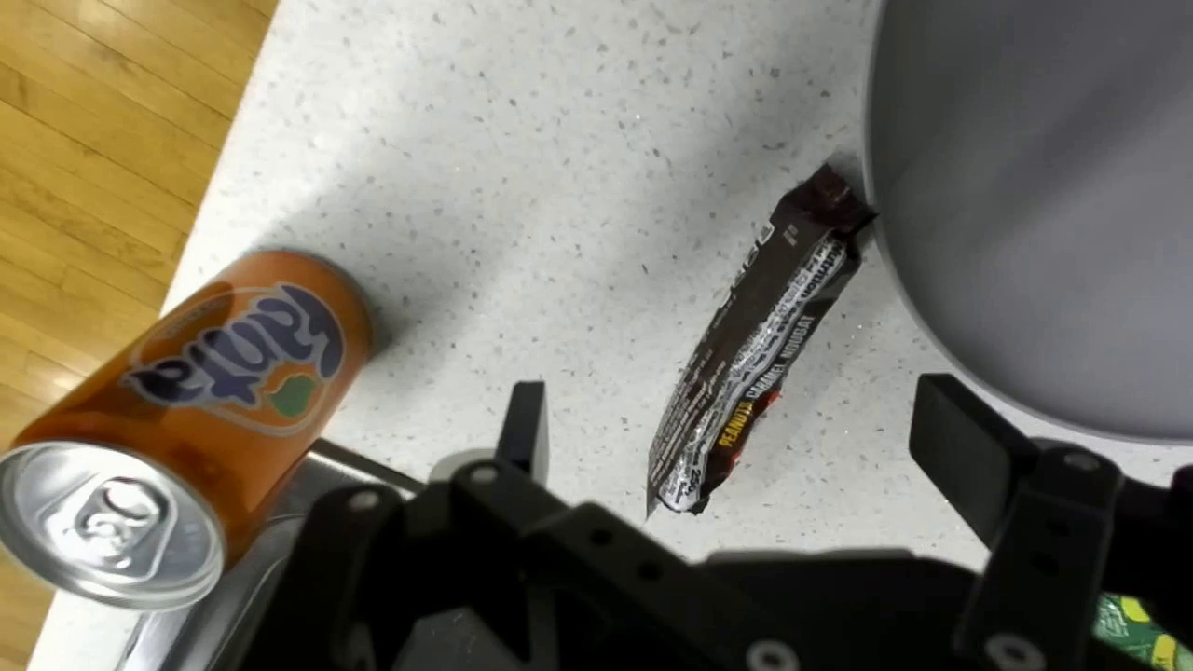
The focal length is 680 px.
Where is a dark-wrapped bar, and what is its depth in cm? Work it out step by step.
Location: (759, 345)
Endpoints: (715, 315), (793, 363)
Size in the image = √((793 − 715)² + (363 − 315)²) = 92 px
Real size ≈ 2.9 cm
Distance = focal length × real size ÷ size in the image = 680 × 2.9 ÷ 92 = 21.4 cm
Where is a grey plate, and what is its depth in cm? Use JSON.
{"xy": [1044, 233], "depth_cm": 21.7}
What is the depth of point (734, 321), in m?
0.220
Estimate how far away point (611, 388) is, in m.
0.258
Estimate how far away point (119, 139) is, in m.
1.101
